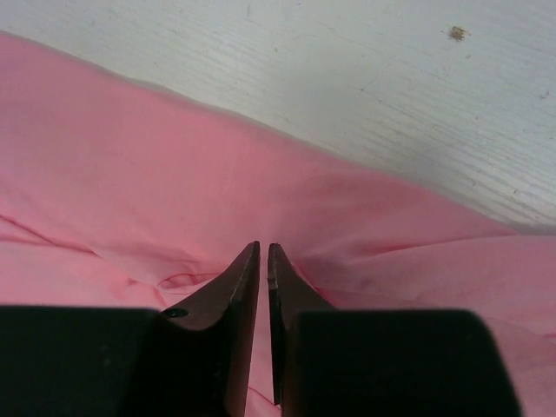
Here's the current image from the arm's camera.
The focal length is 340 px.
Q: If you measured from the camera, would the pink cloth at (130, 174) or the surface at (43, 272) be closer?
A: pink cloth at (130, 174)
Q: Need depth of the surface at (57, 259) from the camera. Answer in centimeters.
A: 25.4
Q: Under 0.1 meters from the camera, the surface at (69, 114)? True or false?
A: False.
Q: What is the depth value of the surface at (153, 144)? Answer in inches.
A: 8.3
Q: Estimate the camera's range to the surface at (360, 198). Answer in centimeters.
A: 16.5
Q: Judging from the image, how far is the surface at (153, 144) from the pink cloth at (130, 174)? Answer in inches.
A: 1.1
